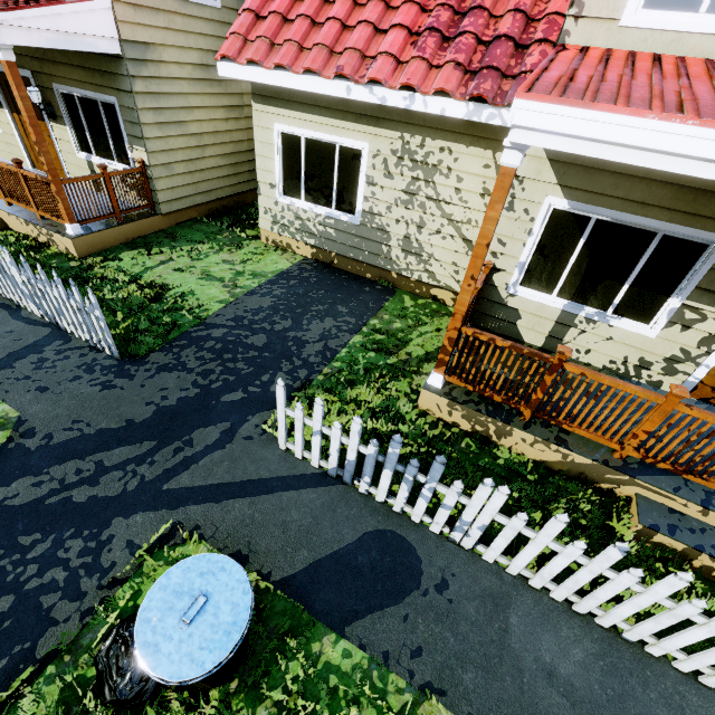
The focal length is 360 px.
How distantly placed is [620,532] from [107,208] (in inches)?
424

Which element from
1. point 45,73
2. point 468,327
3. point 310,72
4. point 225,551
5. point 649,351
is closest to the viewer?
point 225,551

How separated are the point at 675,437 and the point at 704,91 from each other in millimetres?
3707

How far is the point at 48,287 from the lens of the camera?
16.1 ft

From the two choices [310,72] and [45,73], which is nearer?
[310,72]

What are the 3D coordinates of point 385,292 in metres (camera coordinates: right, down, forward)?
(0.57, -1.32, 7.20)

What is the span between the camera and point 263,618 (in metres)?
2.98

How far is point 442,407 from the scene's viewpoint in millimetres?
4652

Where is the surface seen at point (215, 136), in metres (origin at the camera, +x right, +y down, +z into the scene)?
(-3.45, -5.34, 8.66)

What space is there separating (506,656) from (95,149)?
11.4m

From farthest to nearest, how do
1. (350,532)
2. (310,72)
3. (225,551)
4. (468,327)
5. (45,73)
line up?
1. (45,73)
2. (310,72)
3. (468,327)
4. (350,532)
5. (225,551)

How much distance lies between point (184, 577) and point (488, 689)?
2475 mm

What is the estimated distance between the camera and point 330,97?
6020mm

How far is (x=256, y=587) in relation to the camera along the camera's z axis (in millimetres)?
3146

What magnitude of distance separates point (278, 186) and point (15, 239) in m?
5.39

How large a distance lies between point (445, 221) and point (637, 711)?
620 cm

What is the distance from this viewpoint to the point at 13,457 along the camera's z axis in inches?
150

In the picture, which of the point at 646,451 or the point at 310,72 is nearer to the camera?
the point at 646,451

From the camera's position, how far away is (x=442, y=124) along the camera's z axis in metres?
5.46

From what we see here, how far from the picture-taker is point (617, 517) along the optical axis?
4.02 meters

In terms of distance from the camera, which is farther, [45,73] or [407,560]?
[45,73]

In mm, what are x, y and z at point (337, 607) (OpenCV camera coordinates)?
(-169, 2157, 3088)

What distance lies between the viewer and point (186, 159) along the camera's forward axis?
8.19 meters
